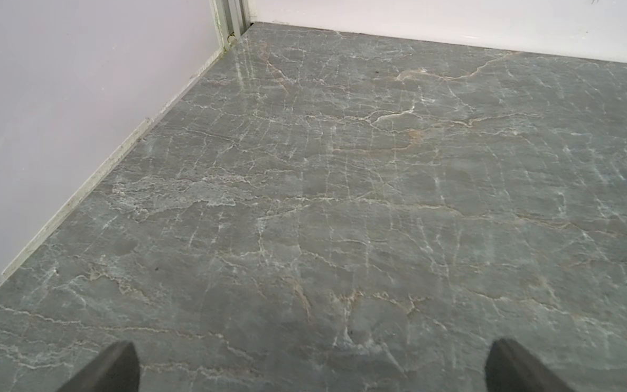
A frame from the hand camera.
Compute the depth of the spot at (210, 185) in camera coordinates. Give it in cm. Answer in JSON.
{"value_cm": 26.2}

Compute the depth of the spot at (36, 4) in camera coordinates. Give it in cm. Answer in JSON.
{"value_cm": 24.3}

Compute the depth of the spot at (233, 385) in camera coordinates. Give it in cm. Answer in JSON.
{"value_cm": 18.0}

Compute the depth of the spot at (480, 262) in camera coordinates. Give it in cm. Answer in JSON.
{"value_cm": 21.6}

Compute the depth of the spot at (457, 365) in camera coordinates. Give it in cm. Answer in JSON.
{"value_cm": 18.2}

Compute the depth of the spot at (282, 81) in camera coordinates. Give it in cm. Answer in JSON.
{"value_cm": 34.5}

